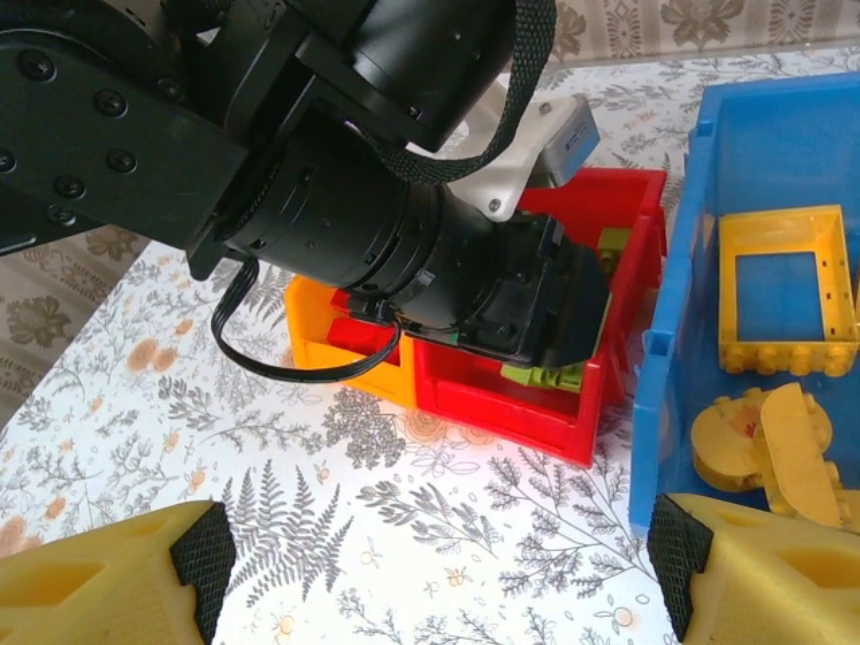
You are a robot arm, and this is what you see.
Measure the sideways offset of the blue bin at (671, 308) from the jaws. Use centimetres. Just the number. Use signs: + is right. 10.6
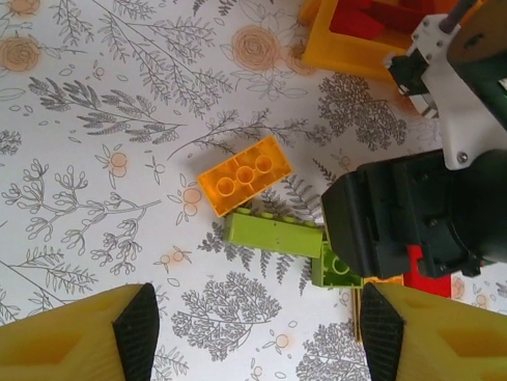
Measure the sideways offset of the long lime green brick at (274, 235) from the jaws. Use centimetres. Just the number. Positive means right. 1.3
